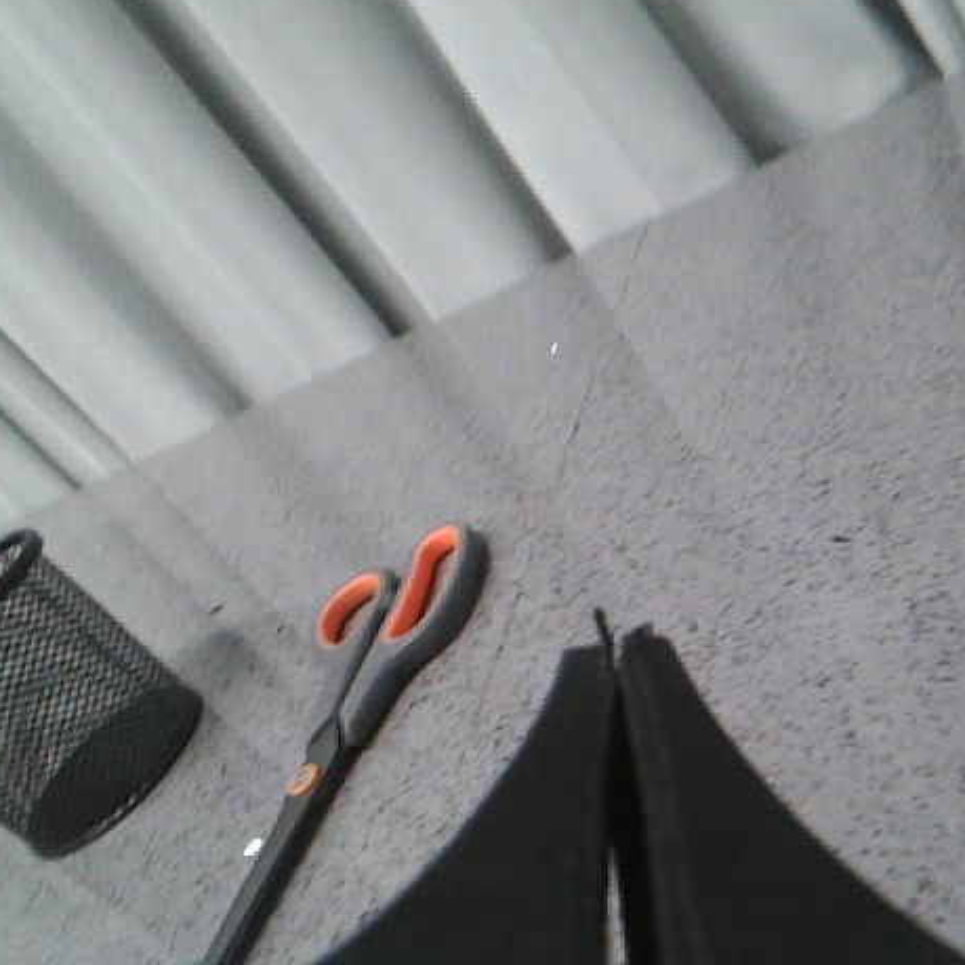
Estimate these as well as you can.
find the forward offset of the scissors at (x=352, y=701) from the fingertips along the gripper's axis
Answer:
Measured along the approach axis, the fingertips are short of the scissors at (x=352, y=701) by 20.0 cm.
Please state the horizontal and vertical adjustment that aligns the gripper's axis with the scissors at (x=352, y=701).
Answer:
In gripper coordinates, pointing the fingers straight at the scissors at (x=352, y=701) calls for a shift of 8.9 cm left and 13.6 cm down.
